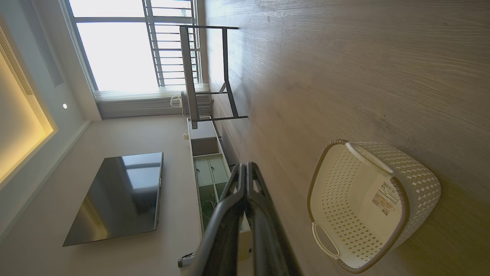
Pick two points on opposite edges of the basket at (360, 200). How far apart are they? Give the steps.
Real size ≈ 32.5 cm
Opposite edges: (322, 250), (400, 150)
Size in the image = √((400 − 322)² + (250 − 150)²) = 127 px
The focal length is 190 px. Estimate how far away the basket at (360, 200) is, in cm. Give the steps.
Depth = focal length × real size / size in the image = 190 × 32.5 / 127 = 48.6 cm
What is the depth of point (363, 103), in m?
0.530
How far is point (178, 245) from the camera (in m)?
1.617
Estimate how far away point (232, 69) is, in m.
1.872
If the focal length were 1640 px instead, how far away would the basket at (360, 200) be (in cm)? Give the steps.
Depth = focal length × real size / size in the image = 1640 × 32.5 / 127 = 419.7 cm
